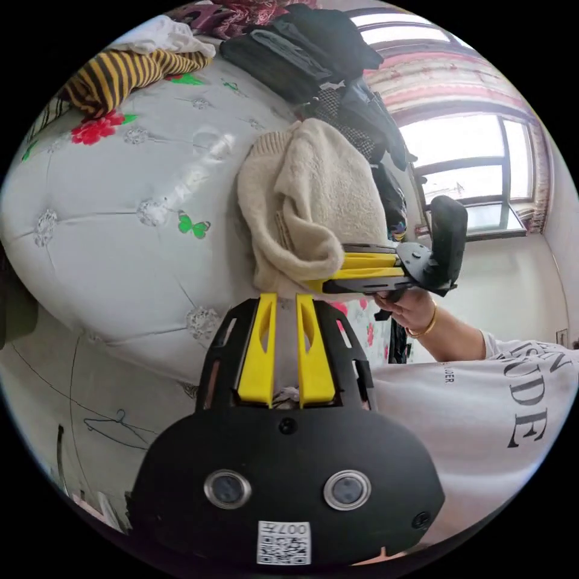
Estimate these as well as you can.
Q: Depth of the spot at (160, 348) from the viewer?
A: 127 millimeters
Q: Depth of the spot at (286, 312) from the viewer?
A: 253 millimeters
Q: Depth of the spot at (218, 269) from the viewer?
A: 180 millimeters
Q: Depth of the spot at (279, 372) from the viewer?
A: 231 millimeters
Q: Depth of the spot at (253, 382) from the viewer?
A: 65 millimeters
